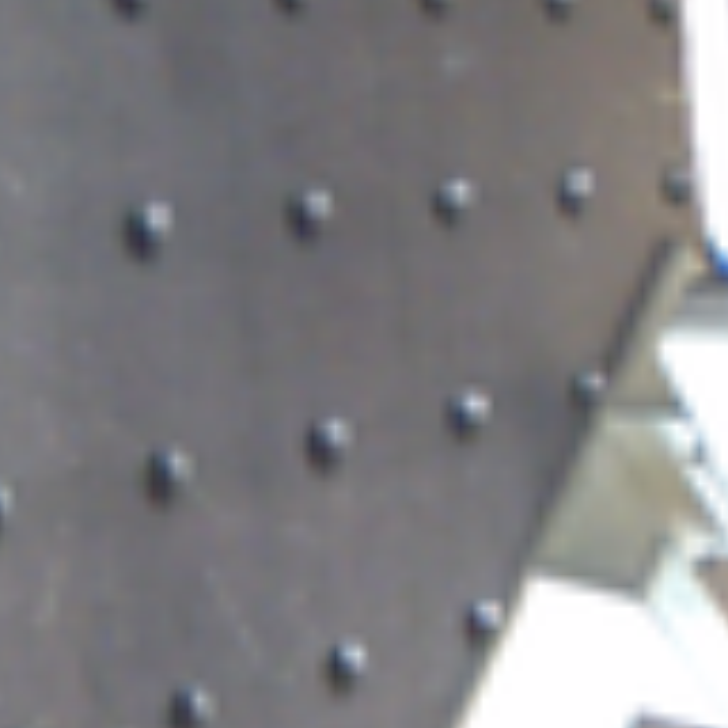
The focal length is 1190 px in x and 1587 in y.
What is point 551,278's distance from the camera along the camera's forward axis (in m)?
0.191

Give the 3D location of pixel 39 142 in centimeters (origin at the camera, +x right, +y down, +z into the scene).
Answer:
(-4.2, -2.1, 14.9)

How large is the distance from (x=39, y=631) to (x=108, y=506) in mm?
15

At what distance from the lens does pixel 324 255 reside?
0.169m

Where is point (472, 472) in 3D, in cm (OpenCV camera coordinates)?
(1.7, 1.2, 18.2)

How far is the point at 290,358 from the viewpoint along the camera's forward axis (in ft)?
0.546

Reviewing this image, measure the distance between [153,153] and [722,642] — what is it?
0.097m

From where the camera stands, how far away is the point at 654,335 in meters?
0.199

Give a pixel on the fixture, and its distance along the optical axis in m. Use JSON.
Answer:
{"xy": [597, 688], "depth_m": 0.190}

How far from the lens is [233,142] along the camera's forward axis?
162 millimetres

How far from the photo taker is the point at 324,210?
0.170m

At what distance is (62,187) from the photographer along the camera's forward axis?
0.150 meters

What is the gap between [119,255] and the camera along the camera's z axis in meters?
0.154

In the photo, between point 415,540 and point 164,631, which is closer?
point 164,631

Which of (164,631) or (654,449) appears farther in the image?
(654,449)

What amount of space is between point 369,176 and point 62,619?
65 millimetres

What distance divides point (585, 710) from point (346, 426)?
0.055 metres

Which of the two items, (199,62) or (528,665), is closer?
(199,62)
